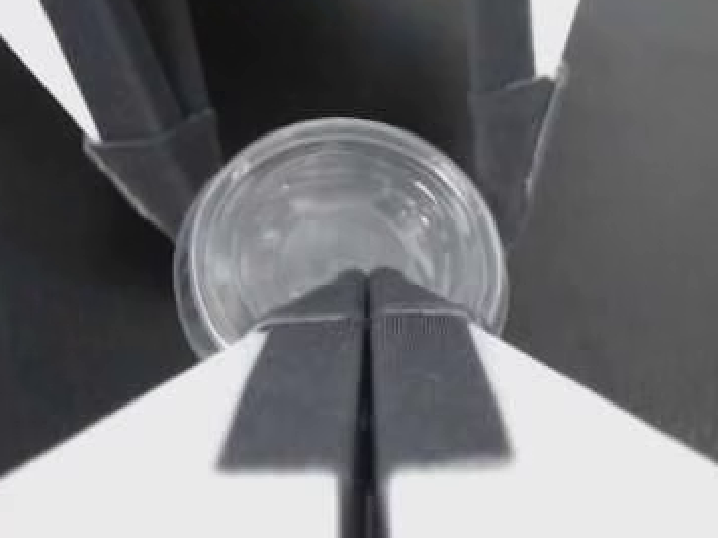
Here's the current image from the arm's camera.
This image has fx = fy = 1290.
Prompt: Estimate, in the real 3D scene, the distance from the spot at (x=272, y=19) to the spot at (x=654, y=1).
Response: 6.9 cm

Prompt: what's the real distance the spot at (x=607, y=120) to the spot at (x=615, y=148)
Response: 0.5 cm

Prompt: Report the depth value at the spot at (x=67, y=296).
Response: 19.6 cm

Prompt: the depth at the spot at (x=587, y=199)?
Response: 21.5 cm

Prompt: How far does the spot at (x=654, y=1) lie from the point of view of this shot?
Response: 23.1 cm

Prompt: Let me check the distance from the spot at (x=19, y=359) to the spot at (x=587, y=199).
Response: 9.5 cm

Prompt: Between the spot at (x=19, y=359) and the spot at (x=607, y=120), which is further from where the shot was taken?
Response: the spot at (x=607, y=120)

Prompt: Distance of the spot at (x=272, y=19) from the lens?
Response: 21.7 cm

